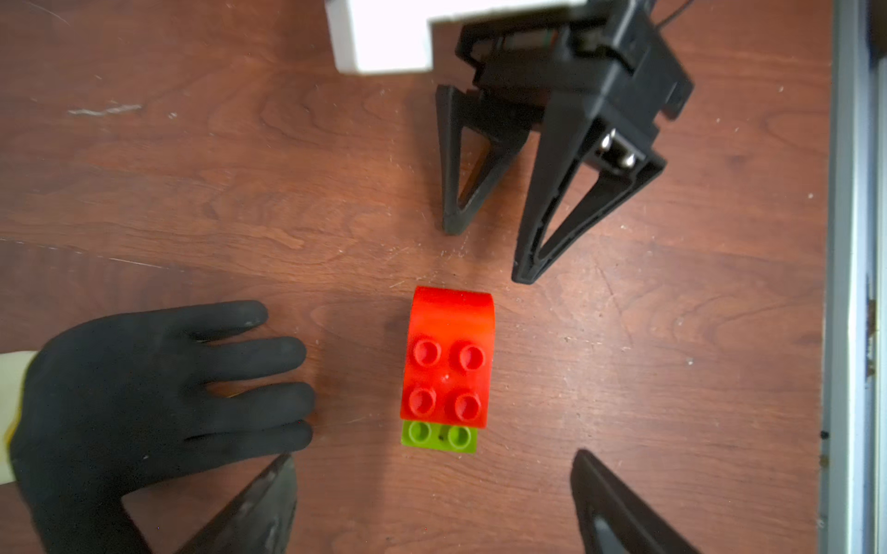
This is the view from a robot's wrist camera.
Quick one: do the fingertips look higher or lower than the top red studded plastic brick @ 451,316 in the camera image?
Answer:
lower
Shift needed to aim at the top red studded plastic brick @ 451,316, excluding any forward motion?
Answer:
0.005 m to the right, 0.021 m up
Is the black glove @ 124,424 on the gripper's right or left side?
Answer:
left
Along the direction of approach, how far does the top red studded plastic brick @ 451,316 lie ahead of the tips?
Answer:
0.042 m
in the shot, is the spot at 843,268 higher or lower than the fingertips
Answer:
higher
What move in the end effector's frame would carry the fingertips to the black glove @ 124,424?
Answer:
0.182 m to the left, 0.062 m down, 0.064 m forward
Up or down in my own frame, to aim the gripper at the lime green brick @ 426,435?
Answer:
down
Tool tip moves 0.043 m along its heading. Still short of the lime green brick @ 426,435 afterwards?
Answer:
no
